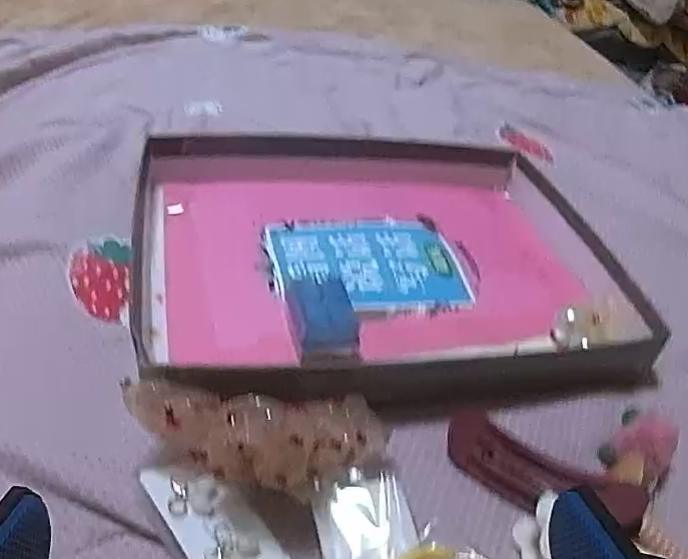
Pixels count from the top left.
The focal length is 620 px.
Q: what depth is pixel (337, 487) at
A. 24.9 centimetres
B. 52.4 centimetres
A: A. 24.9 centimetres
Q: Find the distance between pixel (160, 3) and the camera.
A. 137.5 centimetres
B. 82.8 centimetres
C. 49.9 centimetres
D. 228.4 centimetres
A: B. 82.8 centimetres
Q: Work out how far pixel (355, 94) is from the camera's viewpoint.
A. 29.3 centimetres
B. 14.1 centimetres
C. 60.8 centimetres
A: C. 60.8 centimetres
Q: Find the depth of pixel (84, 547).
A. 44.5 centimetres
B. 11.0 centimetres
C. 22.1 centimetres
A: C. 22.1 centimetres
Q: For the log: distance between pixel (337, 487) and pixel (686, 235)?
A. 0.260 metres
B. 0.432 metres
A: B. 0.432 metres
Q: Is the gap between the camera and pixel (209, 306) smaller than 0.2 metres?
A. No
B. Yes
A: A. No
